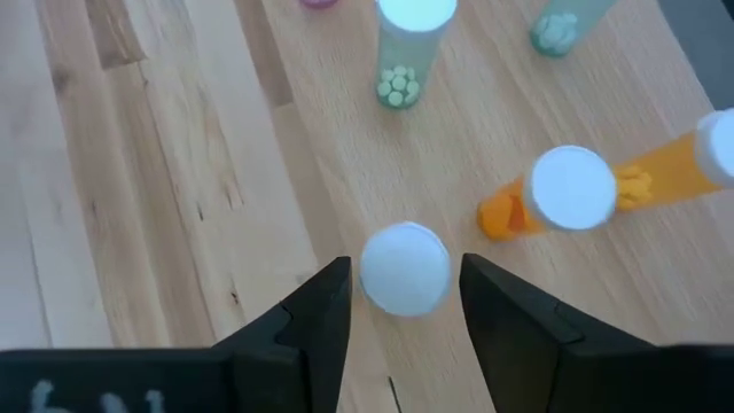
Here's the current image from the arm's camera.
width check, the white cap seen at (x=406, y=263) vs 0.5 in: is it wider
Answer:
Yep.
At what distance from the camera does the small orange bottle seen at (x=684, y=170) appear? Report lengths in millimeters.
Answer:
129 mm from the camera.
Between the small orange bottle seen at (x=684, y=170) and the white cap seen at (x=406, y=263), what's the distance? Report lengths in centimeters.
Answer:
The distance is about 10.9 cm.
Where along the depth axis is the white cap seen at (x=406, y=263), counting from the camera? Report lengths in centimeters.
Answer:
I'd estimate 9.8 cm.
